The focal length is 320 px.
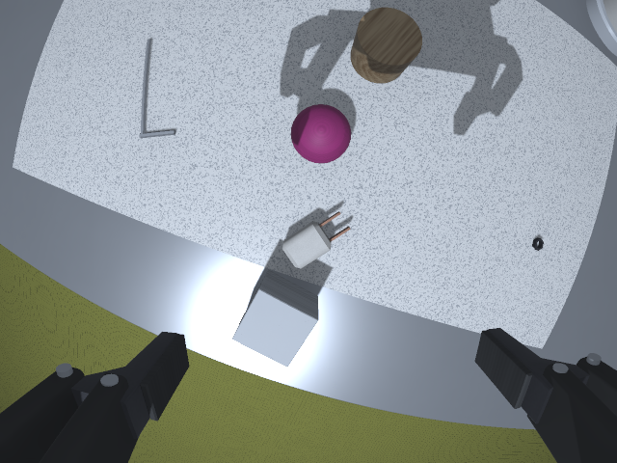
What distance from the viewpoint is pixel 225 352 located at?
258 mm

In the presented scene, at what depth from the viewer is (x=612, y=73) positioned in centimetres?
20.1

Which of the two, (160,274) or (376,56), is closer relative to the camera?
(376,56)

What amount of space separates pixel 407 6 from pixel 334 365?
0.30 metres

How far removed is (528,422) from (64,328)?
163.9 centimetres

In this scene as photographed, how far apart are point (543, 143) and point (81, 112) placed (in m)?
0.41

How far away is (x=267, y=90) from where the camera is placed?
0.22 metres

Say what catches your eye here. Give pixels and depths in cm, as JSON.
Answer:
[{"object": "ball", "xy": [320, 133], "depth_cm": 18.7}, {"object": "block", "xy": [278, 319], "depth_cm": 20.4}, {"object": "nut", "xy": [535, 244], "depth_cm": 23.0}, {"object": "plug", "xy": [309, 242], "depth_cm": 21.9}, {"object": "cylinder", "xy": [385, 44], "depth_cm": 17.2}, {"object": "hex key", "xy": [144, 101], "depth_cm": 21.8}]

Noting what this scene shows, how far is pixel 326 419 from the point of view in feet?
3.80

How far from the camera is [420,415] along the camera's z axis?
268 millimetres

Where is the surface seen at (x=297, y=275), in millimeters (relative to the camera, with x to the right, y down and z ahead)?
(-8, 33, 244)

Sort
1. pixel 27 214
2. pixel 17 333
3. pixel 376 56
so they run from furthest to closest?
pixel 17 333
pixel 27 214
pixel 376 56

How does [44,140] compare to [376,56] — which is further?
[44,140]

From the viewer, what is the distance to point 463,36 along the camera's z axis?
0.21 metres

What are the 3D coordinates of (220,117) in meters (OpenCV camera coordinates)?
(-0.066, -0.085, 0.224)

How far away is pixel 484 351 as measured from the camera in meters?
0.09

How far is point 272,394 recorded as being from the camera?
1.14m

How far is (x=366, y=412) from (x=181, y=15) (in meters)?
1.35
